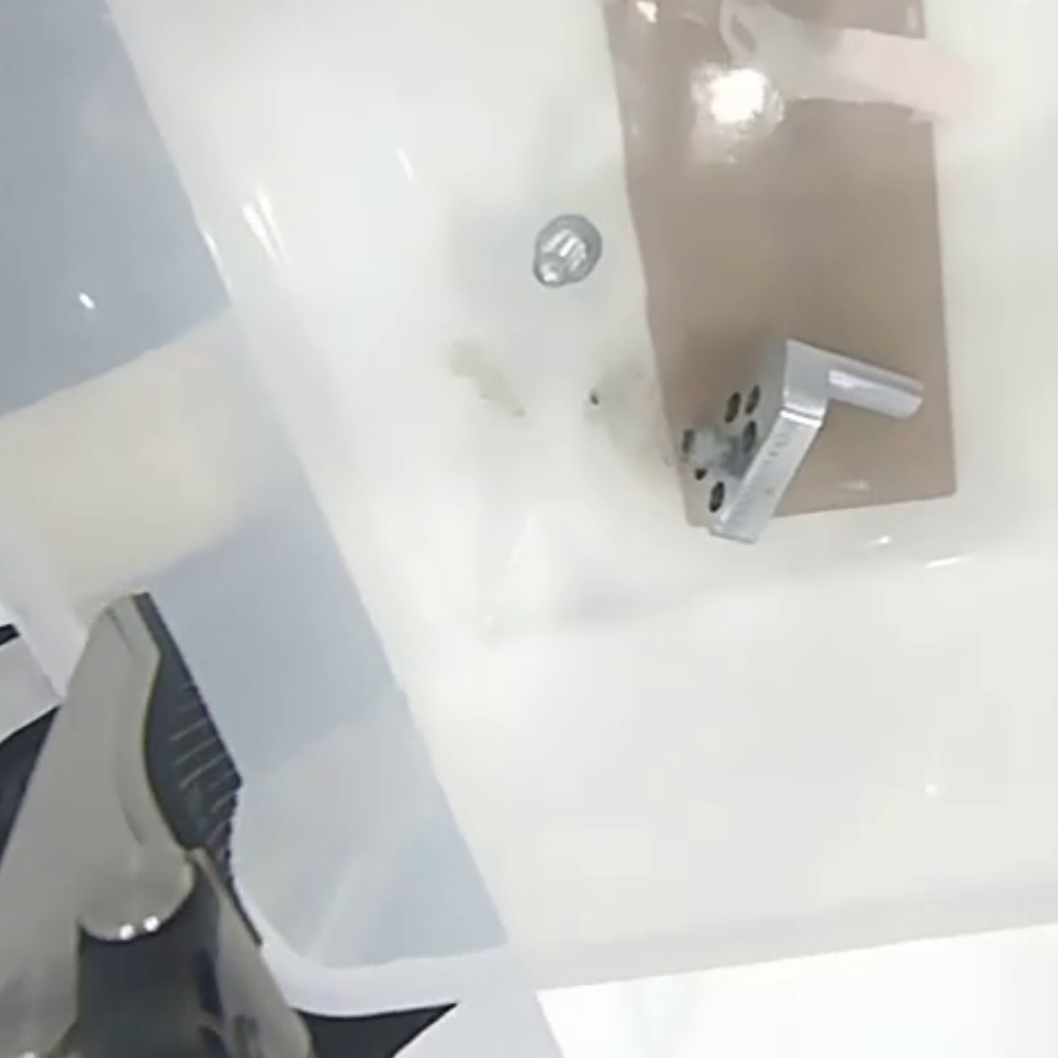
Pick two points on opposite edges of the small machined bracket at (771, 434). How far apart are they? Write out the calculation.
Actual size ≈ 4.7 cm
Edges: (691, 498), (864, 361)
Size in the image = √((864 − 691)² + (498 − 361)²) = 221 px
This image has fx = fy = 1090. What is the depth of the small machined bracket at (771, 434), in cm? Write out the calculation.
Depth = focal length × actual size ÷ size in the image = 1090 × 4.7 ÷ 221 = 23.2 cm
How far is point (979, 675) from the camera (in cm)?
27.7
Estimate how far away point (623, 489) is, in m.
0.252
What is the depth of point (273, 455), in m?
0.248
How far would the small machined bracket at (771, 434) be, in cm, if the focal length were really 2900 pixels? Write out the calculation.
Depth = focal length × actual size ÷ size in the image = 2900 × 4.7 ÷ 221 = 61.7 cm
